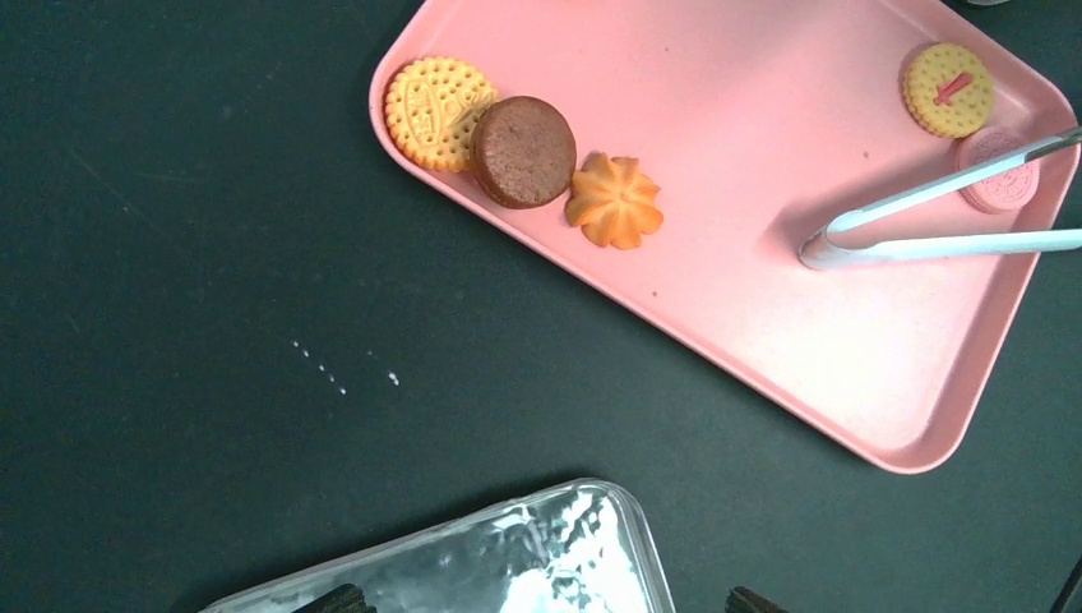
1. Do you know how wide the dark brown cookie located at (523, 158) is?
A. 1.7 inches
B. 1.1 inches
A. 1.7 inches
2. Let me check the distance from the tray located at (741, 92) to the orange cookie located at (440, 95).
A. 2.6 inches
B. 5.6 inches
B. 5.6 inches
